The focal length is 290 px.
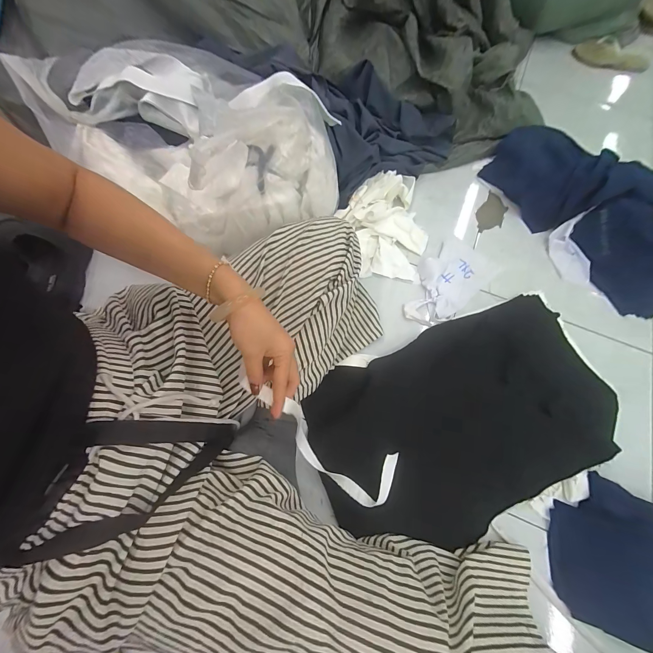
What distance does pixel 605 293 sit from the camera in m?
0.635

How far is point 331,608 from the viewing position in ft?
0.983

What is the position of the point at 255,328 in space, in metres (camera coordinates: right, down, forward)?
(-0.079, 0.003, 0.320)

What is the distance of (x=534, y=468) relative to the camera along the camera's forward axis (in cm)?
47.0

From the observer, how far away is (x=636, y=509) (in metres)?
0.437

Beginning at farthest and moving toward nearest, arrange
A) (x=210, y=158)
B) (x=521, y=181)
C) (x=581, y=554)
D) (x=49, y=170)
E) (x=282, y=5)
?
(x=521, y=181) → (x=282, y=5) → (x=581, y=554) → (x=210, y=158) → (x=49, y=170)

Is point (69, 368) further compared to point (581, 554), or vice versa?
point (581, 554)

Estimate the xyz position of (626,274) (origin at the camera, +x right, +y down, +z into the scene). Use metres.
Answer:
(0.641, -0.110, 0.614)

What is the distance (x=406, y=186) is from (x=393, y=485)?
663mm

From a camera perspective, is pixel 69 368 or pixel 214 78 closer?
pixel 69 368

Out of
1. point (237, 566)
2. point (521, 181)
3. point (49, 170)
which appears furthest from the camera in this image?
point (521, 181)

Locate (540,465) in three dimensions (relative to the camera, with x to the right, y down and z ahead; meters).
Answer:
(0.351, 0.228, 0.472)

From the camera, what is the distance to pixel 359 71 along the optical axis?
0.664m

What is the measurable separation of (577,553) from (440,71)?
0.984 m

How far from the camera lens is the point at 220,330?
1.393 feet

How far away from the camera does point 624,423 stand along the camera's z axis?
521mm

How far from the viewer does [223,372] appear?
427 millimetres

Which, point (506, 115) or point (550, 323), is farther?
point (506, 115)

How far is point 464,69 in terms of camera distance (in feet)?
2.139

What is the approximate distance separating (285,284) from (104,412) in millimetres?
270

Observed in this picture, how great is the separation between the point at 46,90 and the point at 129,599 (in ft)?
2.148

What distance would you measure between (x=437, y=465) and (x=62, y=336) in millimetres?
533

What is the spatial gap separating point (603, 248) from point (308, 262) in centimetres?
65.6
